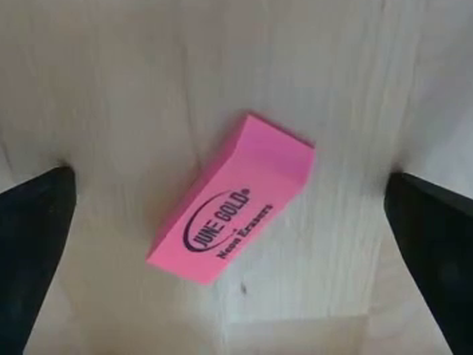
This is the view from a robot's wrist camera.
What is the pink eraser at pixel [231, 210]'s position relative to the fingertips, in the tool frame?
Left by 0.1 cm, down by 0.2 cm and back by 0.5 cm.
